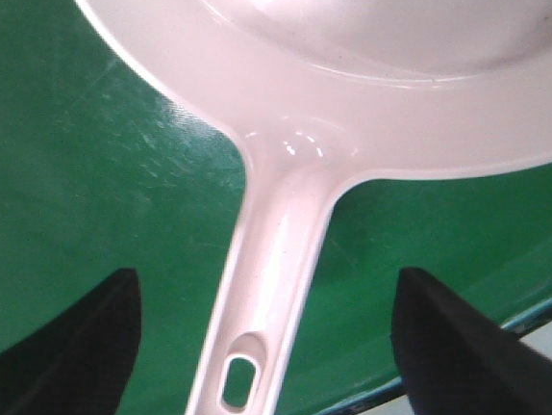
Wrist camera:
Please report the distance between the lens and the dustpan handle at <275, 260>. 0.155 m
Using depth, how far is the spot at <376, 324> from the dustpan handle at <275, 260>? 0.127 m
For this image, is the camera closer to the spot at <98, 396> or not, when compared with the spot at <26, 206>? yep
